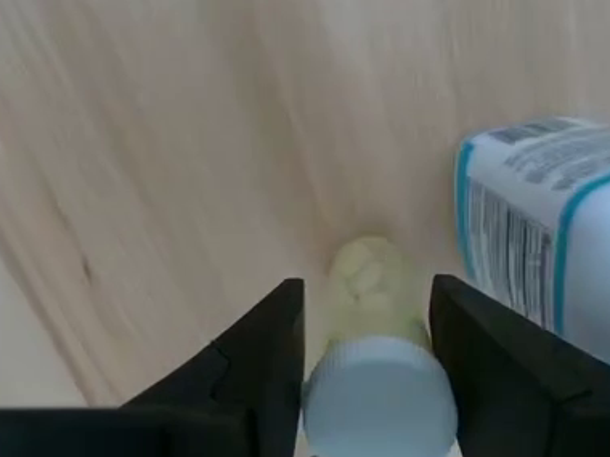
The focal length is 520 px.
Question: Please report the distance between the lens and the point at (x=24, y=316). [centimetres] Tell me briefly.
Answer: The range from the camera to the point at (x=24, y=316) is 19.3 centimetres.

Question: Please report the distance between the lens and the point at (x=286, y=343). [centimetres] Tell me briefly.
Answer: The range from the camera to the point at (x=286, y=343) is 8.3 centimetres.

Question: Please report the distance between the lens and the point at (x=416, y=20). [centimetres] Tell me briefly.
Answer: The range from the camera to the point at (x=416, y=20) is 16.0 centimetres.

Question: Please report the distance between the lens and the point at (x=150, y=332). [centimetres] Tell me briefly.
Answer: The range from the camera to the point at (x=150, y=332) is 20.1 centimetres.

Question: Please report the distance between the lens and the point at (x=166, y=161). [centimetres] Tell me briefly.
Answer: The range from the camera to the point at (x=166, y=161) is 17.6 centimetres.

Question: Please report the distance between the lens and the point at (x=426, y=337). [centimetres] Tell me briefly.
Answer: The range from the camera to the point at (x=426, y=337) is 9.8 centimetres.

